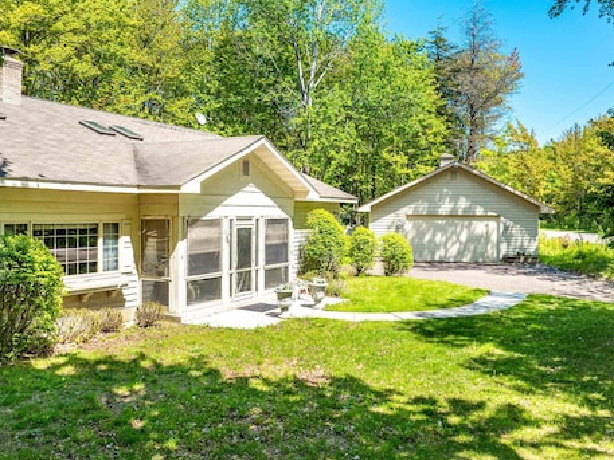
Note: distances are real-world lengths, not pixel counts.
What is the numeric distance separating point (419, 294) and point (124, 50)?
2107 cm

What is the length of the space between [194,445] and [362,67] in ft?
79.2

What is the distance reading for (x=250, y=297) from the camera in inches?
473

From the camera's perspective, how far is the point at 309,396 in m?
5.96

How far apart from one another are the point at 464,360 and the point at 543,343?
208cm

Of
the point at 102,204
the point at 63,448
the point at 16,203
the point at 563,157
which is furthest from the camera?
the point at 563,157

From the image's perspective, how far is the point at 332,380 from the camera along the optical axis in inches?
260

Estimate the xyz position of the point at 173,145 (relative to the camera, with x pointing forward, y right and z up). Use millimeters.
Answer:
(11544, -3149, 2000)

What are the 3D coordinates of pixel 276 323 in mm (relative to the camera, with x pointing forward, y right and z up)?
(9859, -627, -1895)

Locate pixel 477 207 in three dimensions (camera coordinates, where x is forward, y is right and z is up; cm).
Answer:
(2317, 798, 107)

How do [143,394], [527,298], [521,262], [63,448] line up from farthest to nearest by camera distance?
[521,262] → [527,298] → [143,394] → [63,448]

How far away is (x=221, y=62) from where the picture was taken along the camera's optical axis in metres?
28.0

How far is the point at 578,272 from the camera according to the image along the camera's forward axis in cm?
1948

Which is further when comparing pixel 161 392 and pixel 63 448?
pixel 161 392

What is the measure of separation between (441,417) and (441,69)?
124 feet

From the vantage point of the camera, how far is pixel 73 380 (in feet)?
20.7

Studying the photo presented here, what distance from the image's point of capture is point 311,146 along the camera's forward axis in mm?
24633

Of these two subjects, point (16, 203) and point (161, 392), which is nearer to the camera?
point (161, 392)

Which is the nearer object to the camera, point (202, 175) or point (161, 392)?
point (161, 392)

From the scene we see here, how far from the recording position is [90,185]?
8.62 m

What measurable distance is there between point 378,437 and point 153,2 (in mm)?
30333

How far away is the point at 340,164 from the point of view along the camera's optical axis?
26397 mm

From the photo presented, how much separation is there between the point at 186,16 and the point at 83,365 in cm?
2783
